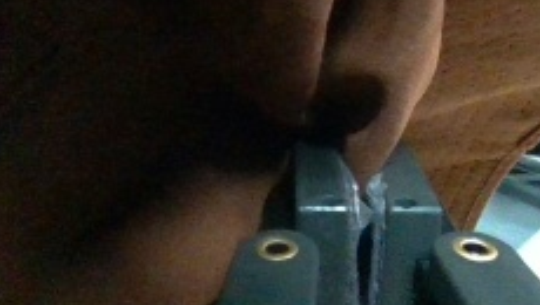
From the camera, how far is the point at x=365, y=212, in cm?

About 8.6 cm from the camera.

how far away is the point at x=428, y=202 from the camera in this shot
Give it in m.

Approximately 0.083 m.

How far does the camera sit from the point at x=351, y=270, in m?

Around 0.084 m.

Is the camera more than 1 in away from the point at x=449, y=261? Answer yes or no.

yes

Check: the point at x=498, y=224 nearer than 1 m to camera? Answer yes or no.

no

